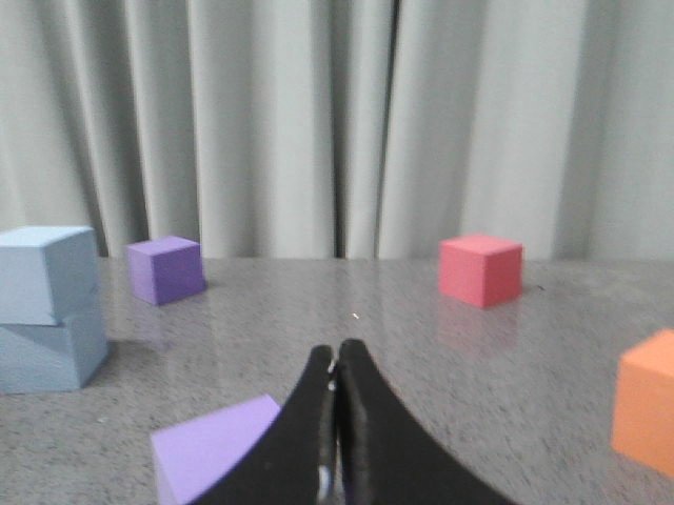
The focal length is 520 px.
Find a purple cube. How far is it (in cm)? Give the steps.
Location: (164, 265)
Edges: (129, 276), (201, 264)
Size in pixels = √((201 - 129)² + (276 - 264)²) = 73 px
Actual size ≈ 8.3 cm
Depth = focal length × actual size / size in pixels = 520 × 8.3 / 73 = 59.1 cm
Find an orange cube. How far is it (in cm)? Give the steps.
Location: (645, 391)
Edges: (642, 342), (642, 462)
Size in pixels = 462 - 342 = 120 px
Actual size ≈ 6.8 cm
Depth = focal length × actual size / size in pixels = 520 × 6.8 / 120 = 29.5 cm
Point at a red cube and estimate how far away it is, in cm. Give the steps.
Location: (480, 265)
Edges: (439, 270), (521, 270)
Size in pixels = 521 - 439 = 82 px
Actual size ≈ 8.4 cm
Depth = focal length × actual size / size in pixels = 520 × 8.4 / 82 = 53.3 cm
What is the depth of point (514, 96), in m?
0.67
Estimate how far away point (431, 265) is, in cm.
67.5
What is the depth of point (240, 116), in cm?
72.2
